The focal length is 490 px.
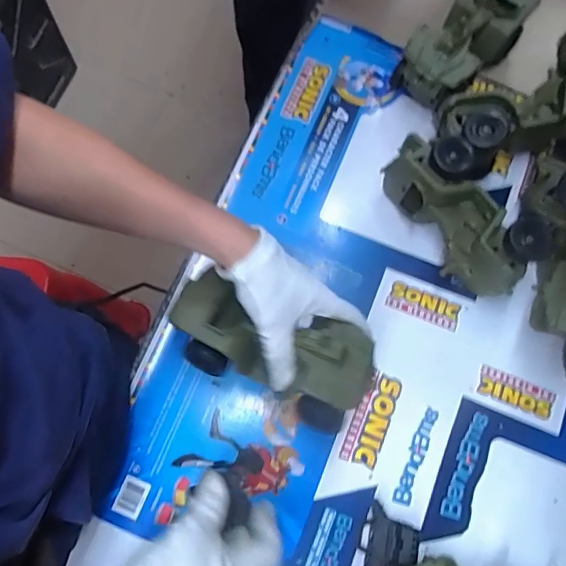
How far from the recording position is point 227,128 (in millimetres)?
1449

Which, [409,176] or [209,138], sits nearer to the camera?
[409,176]

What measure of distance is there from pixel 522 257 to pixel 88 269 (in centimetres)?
66.1

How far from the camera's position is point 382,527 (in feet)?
1.540

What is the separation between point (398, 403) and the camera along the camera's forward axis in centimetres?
51.4

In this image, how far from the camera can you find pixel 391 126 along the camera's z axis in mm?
623

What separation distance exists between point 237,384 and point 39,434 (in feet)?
0.775

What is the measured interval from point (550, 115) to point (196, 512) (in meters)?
0.518

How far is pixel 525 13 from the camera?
601 millimetres

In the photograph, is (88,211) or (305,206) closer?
(88,211)

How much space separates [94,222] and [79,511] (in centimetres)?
22.0

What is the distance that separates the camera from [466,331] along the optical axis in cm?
53.9

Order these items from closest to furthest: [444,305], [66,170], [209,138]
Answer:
[66,170]
[444,305]
[209,138]

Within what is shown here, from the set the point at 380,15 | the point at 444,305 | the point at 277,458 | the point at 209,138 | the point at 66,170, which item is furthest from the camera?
the point at 209,138

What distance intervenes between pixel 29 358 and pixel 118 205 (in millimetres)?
131

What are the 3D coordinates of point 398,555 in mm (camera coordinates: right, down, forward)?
(109, 257, 457)

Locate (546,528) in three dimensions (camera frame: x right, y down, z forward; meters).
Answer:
(0.256, 0.240, 0.482)

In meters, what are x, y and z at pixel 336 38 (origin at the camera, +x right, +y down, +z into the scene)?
(0.067, -0.311, 0.657)

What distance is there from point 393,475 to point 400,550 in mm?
68

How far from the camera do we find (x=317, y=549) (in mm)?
465

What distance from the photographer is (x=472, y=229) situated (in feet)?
1.721

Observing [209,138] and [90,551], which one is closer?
[90,551]

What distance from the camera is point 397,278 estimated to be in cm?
55.5
